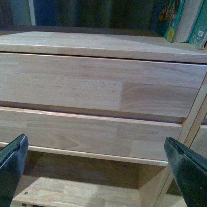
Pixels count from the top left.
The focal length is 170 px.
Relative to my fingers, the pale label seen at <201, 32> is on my right.
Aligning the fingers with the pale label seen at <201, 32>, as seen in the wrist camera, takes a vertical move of 0.02 meters up.
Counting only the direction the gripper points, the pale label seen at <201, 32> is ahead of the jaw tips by 0.32 meters.
